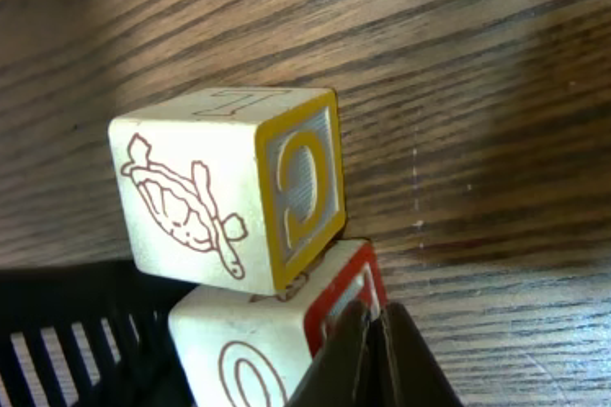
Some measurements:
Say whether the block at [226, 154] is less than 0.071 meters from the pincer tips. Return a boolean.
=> True
